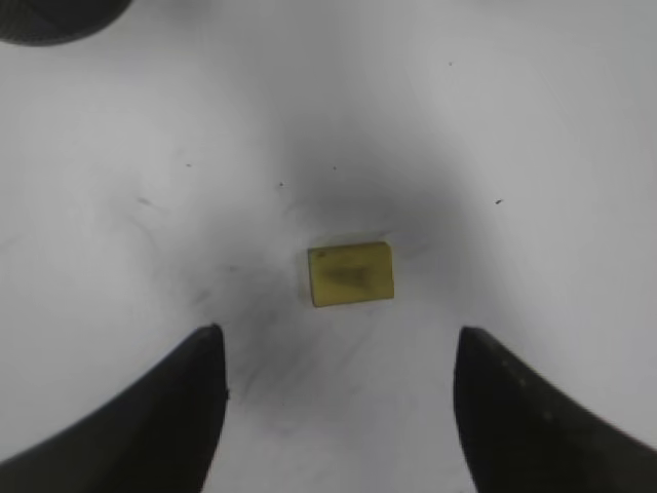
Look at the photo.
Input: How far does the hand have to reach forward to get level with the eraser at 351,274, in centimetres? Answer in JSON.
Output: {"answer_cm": 7.2}
